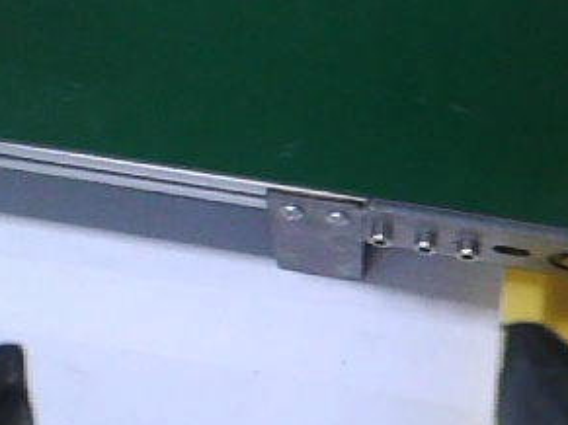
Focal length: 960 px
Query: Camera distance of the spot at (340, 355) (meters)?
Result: 0.365 m
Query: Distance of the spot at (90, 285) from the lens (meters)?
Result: 0.380 m
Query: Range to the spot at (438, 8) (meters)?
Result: 0.343 m
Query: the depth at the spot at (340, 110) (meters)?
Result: 0.327 m
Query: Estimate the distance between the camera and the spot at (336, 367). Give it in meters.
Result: 0.364 m
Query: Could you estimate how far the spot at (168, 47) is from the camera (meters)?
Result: 0.340 m
